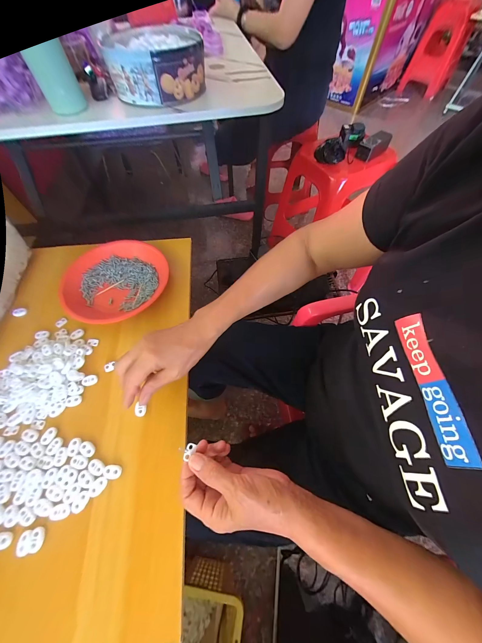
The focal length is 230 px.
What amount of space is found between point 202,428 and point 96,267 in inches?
24.38

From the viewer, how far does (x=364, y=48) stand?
5.903 feet

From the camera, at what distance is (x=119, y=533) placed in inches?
10.81

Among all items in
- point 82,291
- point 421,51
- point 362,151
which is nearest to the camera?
point 82,291

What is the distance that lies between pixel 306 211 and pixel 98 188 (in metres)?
1.11

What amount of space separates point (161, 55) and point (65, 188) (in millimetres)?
1067

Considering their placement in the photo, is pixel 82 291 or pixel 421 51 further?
pixel 421 51

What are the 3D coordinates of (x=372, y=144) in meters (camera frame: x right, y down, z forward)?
(0.433, -0.582, 0.764)

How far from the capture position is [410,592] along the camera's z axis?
215 millimetres

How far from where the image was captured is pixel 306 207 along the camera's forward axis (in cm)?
119.0

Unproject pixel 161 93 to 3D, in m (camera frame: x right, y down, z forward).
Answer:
(-0.155, -0.446, 0.455)

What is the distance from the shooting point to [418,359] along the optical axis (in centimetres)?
18.5

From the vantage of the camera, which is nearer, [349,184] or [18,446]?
[18,446]

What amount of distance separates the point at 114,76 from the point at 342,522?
80.9 centimetres

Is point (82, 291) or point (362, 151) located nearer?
point (82, 291)

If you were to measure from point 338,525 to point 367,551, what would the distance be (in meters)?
0.03

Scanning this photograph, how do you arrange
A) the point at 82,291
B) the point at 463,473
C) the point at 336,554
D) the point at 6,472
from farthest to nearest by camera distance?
the point at 82,291
the point at 6,472
the point at 336,554
the point at 463,473

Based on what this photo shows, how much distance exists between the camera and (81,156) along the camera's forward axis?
3.590ft

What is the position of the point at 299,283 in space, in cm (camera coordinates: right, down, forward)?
(9.6, -6.3, 37.9)

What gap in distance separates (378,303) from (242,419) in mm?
721

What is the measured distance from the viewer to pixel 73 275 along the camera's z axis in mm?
452

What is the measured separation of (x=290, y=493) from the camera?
25.7 centimetres

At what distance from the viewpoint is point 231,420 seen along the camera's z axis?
0.83m
